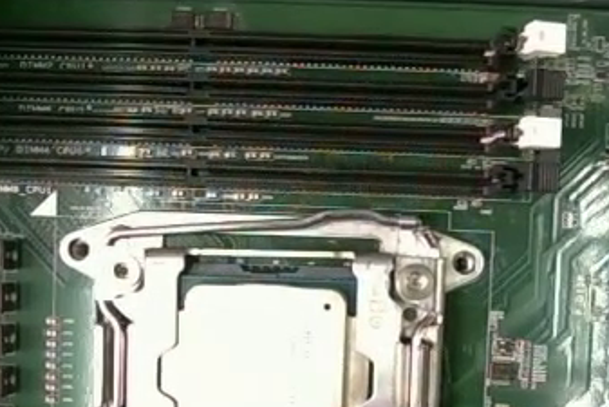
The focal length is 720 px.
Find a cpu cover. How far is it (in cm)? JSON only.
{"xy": [400, 377], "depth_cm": 17.0}
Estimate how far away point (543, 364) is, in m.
0.176
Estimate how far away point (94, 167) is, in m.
0.174
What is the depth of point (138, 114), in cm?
17.3
